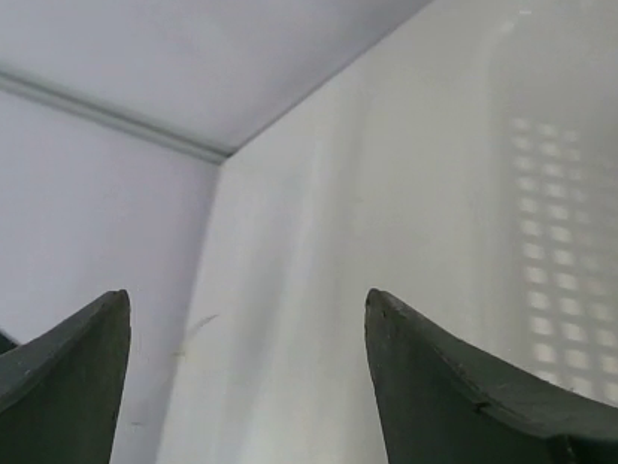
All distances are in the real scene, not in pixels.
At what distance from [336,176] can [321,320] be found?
0.153m

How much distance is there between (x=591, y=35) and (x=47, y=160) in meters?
0.785

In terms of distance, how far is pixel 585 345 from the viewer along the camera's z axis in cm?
31.0

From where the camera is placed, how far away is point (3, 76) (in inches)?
33.87

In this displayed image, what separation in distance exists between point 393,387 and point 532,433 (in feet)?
0.195

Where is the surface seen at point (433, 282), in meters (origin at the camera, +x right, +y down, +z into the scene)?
(0.088, 0.036, 0.428)

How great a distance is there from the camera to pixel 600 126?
343 mm

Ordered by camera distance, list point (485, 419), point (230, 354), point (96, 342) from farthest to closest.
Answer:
point (230, 354) → point (96, 342) → point (485, 419)

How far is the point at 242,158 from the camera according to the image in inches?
36.17

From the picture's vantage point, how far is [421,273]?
1.452 ft

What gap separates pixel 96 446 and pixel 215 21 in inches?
24.59

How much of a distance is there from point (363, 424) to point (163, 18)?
502 millimetres

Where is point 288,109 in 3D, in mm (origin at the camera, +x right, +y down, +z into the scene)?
(-30, -173, 828)

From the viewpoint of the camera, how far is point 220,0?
2.056 ft

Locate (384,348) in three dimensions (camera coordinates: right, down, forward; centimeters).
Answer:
(1.6, 2.6, 13.1)

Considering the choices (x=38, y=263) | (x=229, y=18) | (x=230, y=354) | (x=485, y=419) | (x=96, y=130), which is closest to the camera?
(x=485, y=419)

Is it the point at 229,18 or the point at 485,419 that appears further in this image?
the point at 229,18

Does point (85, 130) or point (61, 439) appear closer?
point (61, 439)

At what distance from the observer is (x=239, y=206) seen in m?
0.858

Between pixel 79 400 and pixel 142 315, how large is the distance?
86.5cm

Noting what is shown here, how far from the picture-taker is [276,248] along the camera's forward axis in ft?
2.276

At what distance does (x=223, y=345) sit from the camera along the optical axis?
0.756 meters
